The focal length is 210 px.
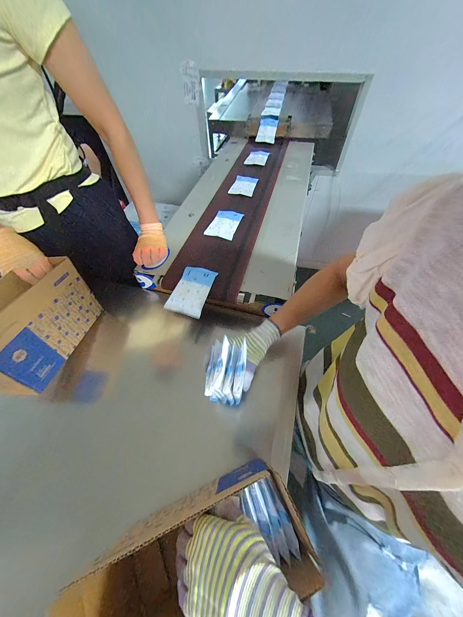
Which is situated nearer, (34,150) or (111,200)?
(34,150)

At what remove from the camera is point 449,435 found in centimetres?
17.1

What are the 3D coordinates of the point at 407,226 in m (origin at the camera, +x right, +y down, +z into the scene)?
(0.168, -0.079, 0.201)

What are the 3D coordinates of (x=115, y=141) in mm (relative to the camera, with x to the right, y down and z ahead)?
(-263, -379, 479)

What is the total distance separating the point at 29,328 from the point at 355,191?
5.531 ft

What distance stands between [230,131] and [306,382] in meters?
1.242

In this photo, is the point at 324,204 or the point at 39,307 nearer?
the point at 39,307

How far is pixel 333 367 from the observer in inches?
14.24

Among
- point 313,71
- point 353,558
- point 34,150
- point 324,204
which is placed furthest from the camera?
point 324,204

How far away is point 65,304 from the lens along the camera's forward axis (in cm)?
47.4

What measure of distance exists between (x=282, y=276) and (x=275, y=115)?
0.987 meters

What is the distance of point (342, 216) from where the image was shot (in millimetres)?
1559

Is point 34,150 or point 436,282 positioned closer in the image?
point 436,282

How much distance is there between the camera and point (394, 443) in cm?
21.3

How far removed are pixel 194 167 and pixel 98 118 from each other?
98.4cm

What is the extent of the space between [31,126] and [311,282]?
60.3 centimetres

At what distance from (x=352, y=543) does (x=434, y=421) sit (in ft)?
1.150

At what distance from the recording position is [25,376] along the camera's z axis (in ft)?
1.298

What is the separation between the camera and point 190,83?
3.090 feet

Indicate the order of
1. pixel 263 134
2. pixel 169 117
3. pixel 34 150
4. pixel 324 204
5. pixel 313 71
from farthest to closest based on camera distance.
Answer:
pixel 324 204 → pixel 169 117 → pixel 263 134 → pixel 313 71 → pixel 34 150

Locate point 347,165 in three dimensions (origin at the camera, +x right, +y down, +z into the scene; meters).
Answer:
(0.629, -0.772, 1.141)

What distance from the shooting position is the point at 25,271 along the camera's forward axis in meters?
0.455

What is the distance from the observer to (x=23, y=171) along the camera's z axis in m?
0.413
